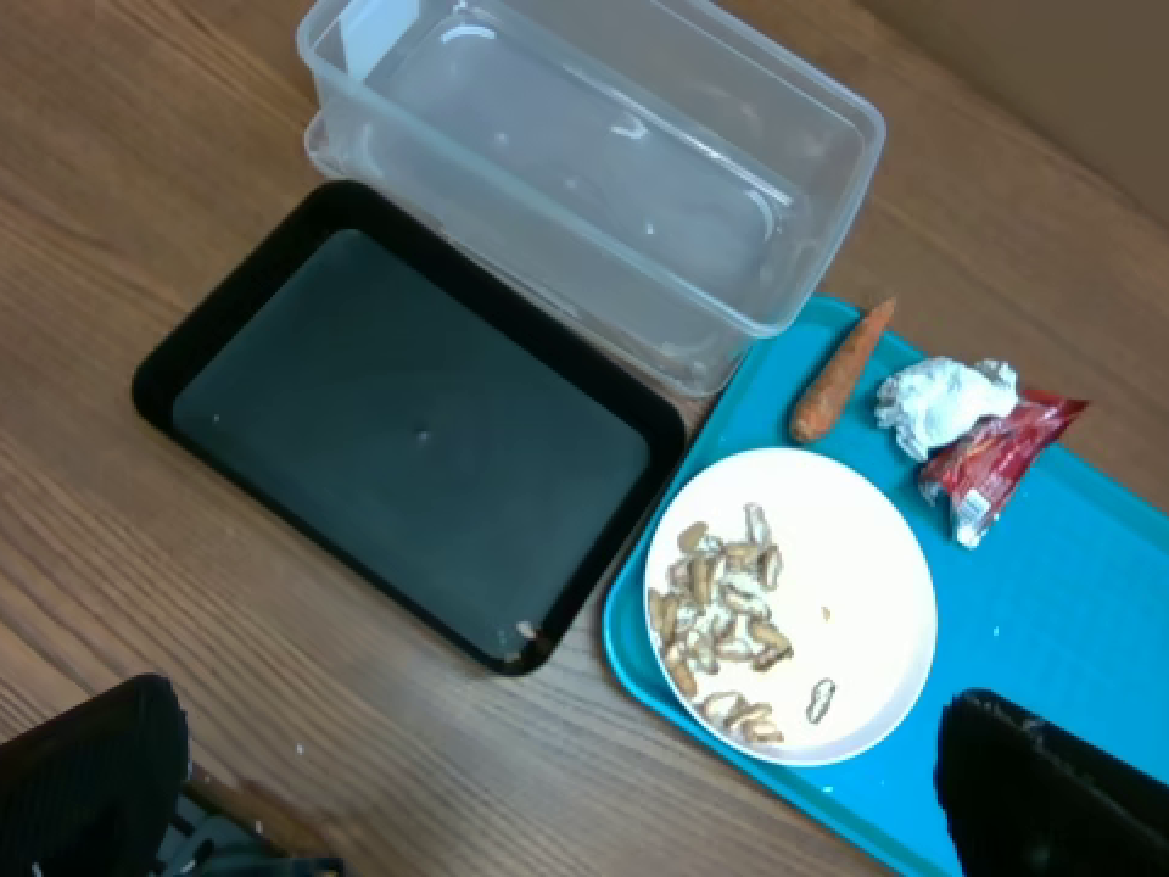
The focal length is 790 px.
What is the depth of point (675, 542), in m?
0.48
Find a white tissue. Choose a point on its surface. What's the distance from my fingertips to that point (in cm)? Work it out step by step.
Where the fingertips would meet: at (556, 721), depth ≈ 9.5 cm
White tissue: at (938, 393), depth ≈ 51.2 cm
Ahead = object depth − fingertip depth = 51.2 − 9.5 = 41.7 cm
Right of the fingertips ≈ 24.4 cm
Down from the fingertips ≈ -6.5 cm
Total distance = √(ahead² + right² + down²) = √(41.7² + 24.4² + (-6.5)²) = 48.7 cm
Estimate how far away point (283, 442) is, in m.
0.46
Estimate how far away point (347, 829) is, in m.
0.41
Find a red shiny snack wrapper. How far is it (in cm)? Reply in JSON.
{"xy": [977, 471], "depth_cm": 51.4}
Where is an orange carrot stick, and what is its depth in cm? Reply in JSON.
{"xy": [819, 410], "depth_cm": 50.4}
